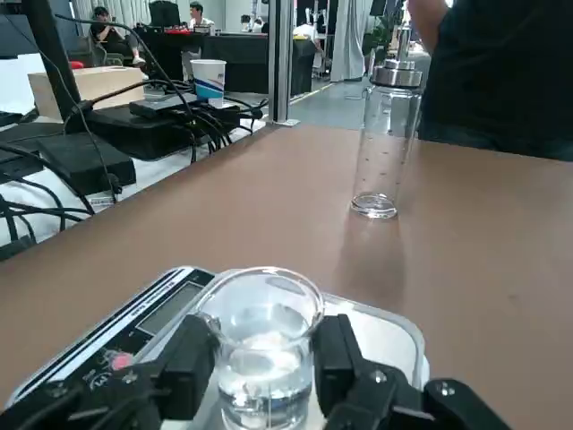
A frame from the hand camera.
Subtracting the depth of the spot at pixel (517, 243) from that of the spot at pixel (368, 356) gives -0.181 m.
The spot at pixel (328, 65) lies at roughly 6.883 m from the camera.
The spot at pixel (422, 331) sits 0.263 m from the camera.
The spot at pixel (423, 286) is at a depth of 0.309 m.
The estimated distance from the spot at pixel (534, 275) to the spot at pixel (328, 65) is 7.274 m.
